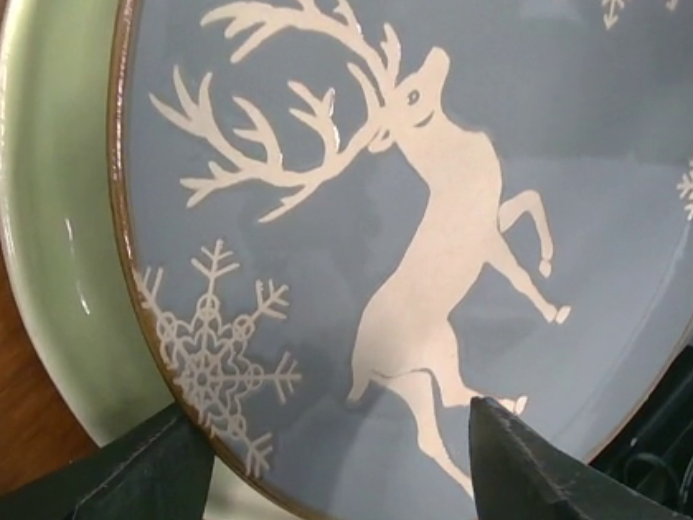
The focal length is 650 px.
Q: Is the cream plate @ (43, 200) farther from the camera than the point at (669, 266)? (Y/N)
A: N
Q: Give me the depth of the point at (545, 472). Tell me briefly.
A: About 9.3 centimetres from the camera.
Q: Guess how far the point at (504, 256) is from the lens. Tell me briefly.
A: Close to 18.3 centimetres.
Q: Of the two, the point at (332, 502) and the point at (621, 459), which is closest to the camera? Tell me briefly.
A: The point at (332, 502), I think.
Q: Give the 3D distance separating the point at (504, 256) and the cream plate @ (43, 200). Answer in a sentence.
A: I'd say 11.9 centimetres.
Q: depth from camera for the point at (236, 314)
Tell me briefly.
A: Estimated at 13.2 centimetres.
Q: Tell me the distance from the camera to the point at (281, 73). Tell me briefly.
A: Roughly 13.0 centimetres from the viewpoint.
